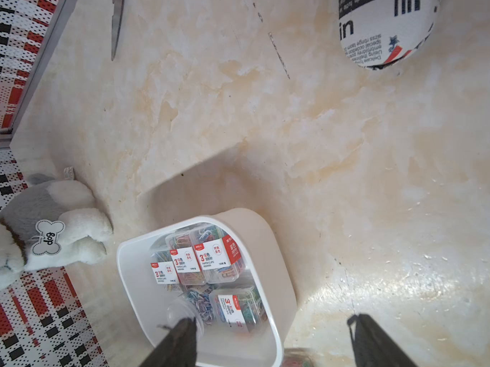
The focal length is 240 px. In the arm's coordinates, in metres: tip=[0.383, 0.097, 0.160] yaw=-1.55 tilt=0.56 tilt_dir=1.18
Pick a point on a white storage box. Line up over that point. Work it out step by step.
White storage box: pixel (247, 354)
Spot straight below the gripper: (356, 222)
Gap right in the picture ~ -0.096 m
Gap up in the picture ~ -0.153 m
Picture right, in the arm's axes = (cos(yaw), sin(yaw)) = (cos(-1.55), sin(-1.55)) = (0.021, -1.000)
Picture up, in the arm's axes = (-sin(yaw), cos(yaw)) = (1.000, 0.021)
Move = gap right * picture right + gap up * picture up = -0.096 * (0.021, -1.000) + (-0.153) * (1.000, 0.021) = (-0.155, 0.093) m
Target = tip + move = (0.383, 0.097) + (-0.155, 0.093) = (0.228, 0.190) m
Length of the move = sqrt((-0.155)**2 + 0.093**2) = 0.181 m
Lined up to begin with (within 0.02 m)? 0.181 >= 0.02, so no
